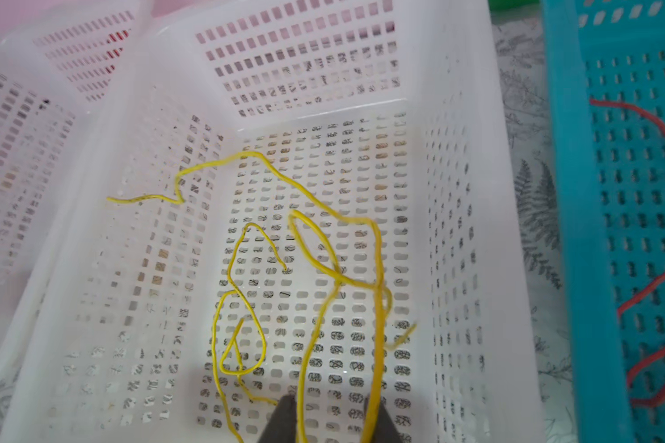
left-right and up-down from the tool axis to the white perforated plastic basket seen at (345, 80):
right: 1.7 centimetres; up: 8.8 centimetres
fingertip move to the blue basket seen at (661, 44):
right: 24.4 centimetres; up: 10.9 centimetres; forward: 19.1 centimetres
fingertip approach offset of the white perforated plastic basket seen at (345, 80):
23.6 centimetres
